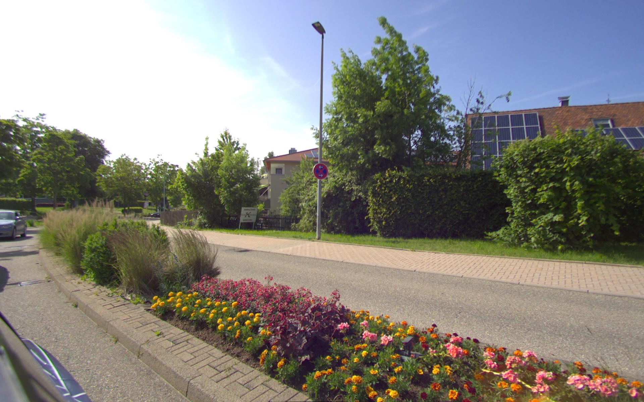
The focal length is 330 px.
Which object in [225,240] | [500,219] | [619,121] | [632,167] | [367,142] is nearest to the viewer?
[632,167]

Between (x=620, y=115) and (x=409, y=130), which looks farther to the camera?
(x=620, y=115)

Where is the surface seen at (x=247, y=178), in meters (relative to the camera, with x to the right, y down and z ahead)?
(-4.17, -1.26, 20.13)

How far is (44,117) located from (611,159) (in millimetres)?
70422

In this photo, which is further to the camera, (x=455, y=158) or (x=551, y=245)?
(x=455, y=158)

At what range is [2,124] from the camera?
2622 centimetres

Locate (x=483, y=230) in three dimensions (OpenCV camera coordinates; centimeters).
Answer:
(549, 99, 1106)

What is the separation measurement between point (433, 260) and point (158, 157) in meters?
82.9

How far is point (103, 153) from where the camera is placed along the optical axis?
236 ft

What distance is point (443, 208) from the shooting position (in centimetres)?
1109

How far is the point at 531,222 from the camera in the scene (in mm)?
8826

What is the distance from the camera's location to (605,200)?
7542 mm

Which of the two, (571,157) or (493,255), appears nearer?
(571,157)

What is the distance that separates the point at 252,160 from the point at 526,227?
51.0 ft

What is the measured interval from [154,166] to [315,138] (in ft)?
248

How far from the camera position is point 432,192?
1115 centimetres

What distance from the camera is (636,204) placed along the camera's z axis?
9.00 metres

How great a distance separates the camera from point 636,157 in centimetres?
757

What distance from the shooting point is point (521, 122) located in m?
28.0

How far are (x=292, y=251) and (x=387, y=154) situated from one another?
4.78m

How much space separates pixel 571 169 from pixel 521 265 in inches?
97.8

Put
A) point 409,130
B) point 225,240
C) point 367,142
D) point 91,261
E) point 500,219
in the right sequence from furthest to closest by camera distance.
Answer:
point 225,240 → point 367,142 → point 409,130 → point 500,219 → point 91,261

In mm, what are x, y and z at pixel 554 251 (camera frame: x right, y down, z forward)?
(5810, 1237, 8192)
